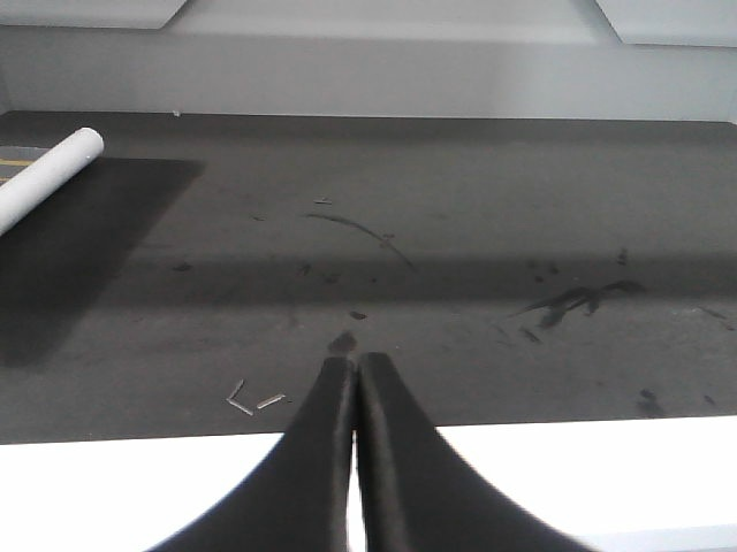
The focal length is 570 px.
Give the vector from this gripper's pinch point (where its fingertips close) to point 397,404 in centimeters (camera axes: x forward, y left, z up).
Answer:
(-2.7, -0.7, 0.5)

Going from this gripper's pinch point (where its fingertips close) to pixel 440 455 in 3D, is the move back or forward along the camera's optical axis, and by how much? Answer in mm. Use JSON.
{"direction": "back", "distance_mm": 42}

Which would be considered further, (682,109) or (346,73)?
(682,109)

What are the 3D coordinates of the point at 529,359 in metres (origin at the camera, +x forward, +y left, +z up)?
(0.393, -0.119, -0.075)

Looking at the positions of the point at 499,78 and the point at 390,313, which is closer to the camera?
the point at 390,313

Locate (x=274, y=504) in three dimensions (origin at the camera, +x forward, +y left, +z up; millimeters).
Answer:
(67, 9, -30)

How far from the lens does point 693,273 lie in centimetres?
51.6

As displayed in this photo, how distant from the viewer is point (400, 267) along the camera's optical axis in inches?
19.88

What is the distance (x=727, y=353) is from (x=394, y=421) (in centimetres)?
41.2

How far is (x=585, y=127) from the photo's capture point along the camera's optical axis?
96.1cm

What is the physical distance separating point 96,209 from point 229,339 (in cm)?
28.1

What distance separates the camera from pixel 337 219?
59.4cm

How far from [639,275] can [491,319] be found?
0.167m

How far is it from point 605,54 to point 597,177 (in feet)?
1.126

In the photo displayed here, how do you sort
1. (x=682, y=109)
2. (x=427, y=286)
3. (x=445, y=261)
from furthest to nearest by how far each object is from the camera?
(x=682, y=109), (x=445, y=261), (x=427, y=286)

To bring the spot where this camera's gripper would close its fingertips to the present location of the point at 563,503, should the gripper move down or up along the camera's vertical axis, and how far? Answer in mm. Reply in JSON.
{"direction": "down", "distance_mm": 88}

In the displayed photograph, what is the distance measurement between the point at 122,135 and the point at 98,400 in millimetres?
575

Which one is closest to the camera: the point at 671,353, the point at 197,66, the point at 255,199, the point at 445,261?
the point at 671,353

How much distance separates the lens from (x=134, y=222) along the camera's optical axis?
567 millimetres

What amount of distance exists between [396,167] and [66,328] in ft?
1.505

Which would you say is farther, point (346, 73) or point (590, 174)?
point (346, 73)

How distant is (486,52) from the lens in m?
0.944

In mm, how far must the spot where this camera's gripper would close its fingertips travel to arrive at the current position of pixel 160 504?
186

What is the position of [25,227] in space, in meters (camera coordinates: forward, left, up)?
(0.546, 0.314, 0.023)

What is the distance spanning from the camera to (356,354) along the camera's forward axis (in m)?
0.391

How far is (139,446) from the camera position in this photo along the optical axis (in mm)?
286

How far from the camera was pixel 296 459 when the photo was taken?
0.078m
